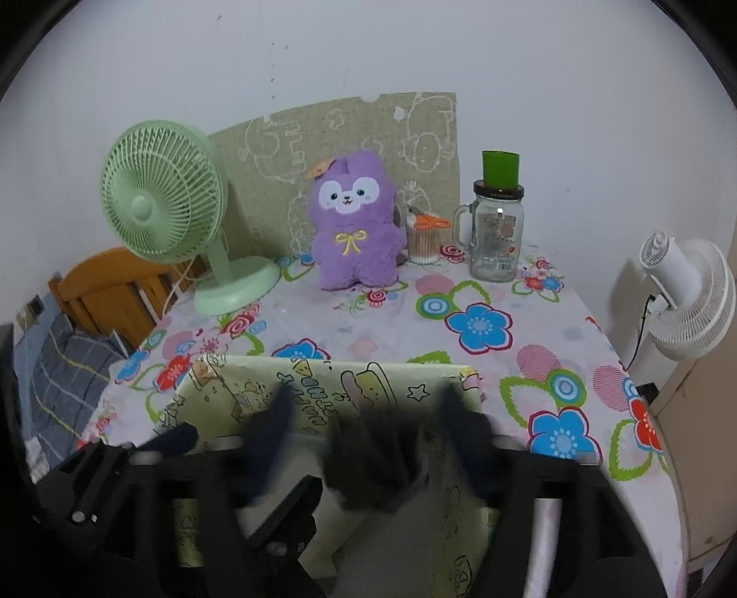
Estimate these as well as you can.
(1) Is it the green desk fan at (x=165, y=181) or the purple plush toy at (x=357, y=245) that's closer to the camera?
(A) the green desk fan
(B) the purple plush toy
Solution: A
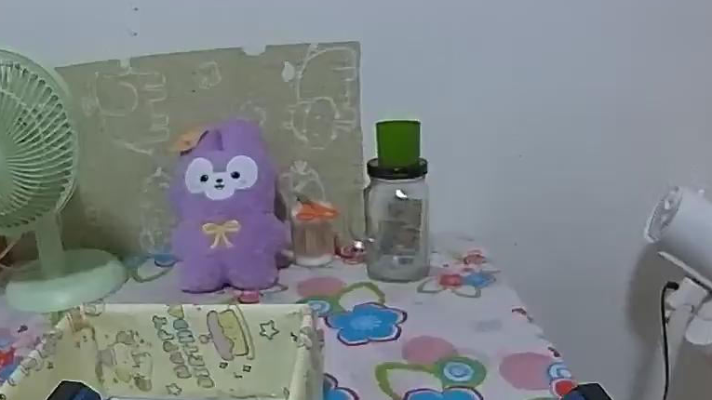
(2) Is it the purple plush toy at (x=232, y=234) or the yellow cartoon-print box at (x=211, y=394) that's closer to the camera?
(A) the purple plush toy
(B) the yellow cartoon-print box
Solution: B
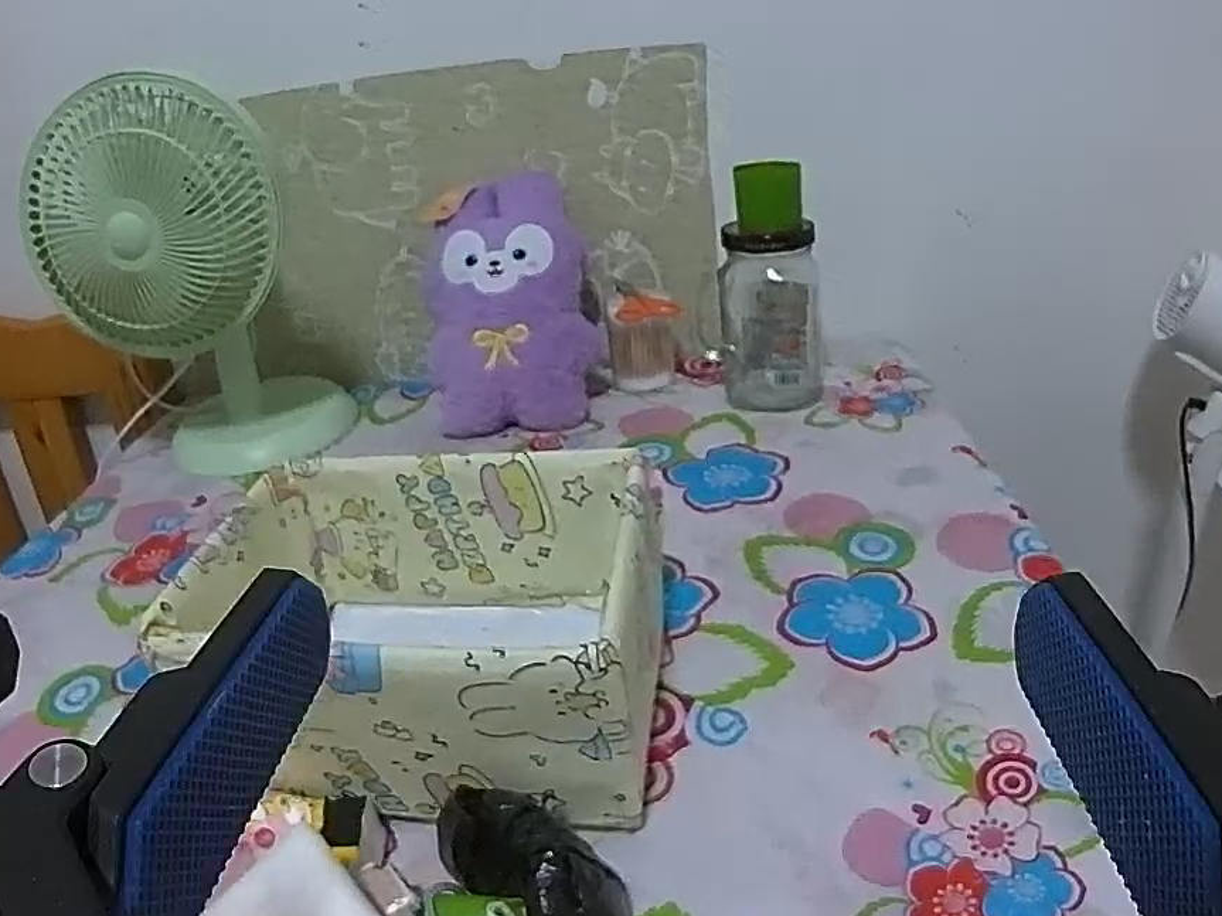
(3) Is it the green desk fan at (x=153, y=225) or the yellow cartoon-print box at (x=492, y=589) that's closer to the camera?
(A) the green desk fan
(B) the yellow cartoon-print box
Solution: B
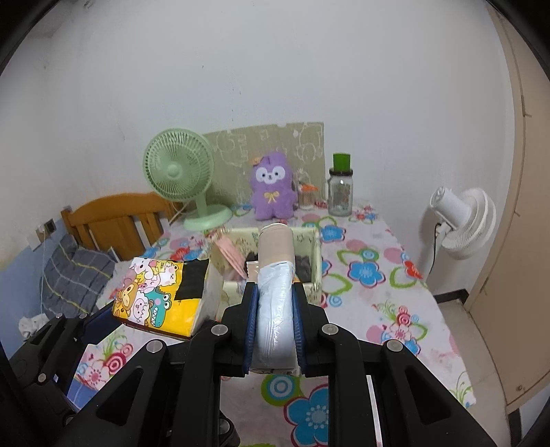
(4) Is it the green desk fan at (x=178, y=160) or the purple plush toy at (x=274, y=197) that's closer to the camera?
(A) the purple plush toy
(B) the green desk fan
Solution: B
